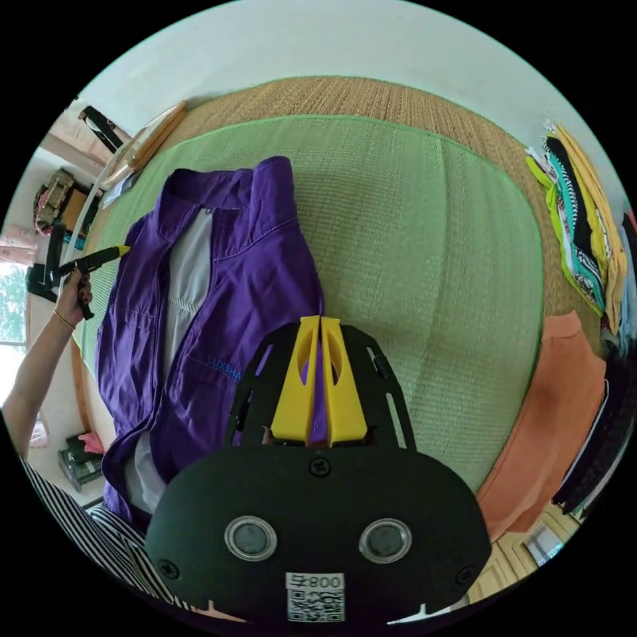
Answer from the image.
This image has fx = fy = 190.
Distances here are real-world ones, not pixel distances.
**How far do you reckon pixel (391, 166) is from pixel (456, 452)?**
About 43.5 cm

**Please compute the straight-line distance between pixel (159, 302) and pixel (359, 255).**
About 29.9 cm

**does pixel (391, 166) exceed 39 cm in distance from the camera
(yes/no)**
No

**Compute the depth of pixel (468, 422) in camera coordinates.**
About 19.2 cm

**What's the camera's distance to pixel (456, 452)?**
About 19.1 cm

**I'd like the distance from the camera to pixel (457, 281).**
About 19.8 cm

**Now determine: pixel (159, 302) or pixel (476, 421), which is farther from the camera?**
Pixel (159, 302)

